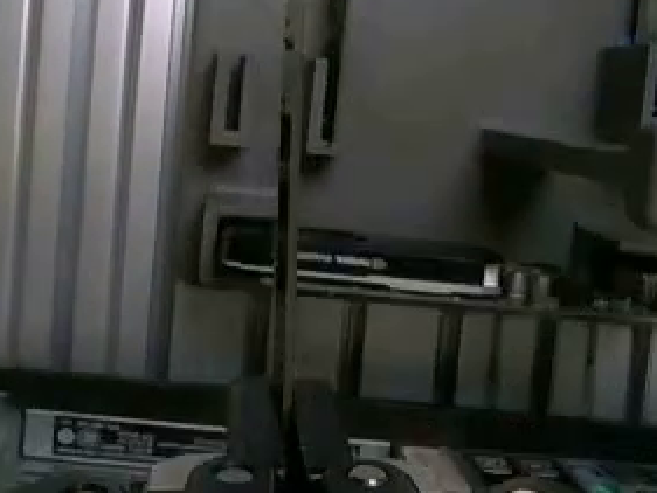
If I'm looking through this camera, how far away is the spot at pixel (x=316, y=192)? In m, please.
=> 0.365
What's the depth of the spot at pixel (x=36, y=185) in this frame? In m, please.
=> 0.355
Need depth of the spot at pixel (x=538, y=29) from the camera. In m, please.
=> 0.370
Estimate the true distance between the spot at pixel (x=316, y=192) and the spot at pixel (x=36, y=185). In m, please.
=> 0.111
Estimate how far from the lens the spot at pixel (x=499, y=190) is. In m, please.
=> 0.377
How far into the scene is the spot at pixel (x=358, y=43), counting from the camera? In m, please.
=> 0.359
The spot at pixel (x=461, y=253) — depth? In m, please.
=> 0.318
